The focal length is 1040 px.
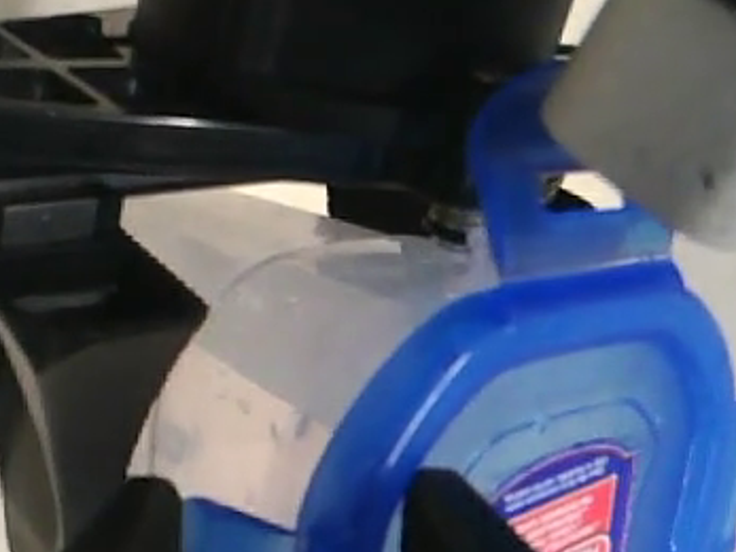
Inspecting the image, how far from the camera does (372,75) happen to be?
0.446ft

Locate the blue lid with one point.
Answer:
[556, 457]

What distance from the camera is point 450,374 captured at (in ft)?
0.393

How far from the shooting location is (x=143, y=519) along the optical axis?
9.9cm

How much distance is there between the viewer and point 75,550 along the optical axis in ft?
0.302

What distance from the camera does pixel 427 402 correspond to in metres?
0.118

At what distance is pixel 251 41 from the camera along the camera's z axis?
12.9cm

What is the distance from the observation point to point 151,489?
4.21 inches
